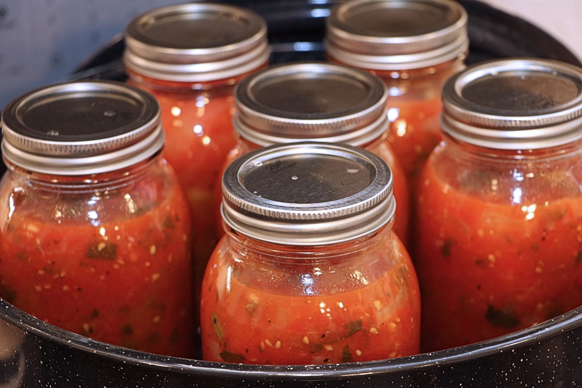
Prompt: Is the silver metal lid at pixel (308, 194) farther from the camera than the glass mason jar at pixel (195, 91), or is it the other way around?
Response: the glass mason jar

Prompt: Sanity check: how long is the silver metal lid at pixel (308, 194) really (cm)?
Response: 6.9 cm

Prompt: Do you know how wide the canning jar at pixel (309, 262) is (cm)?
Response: 9.1 cm

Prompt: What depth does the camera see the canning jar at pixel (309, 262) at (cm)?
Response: 43.6 cm

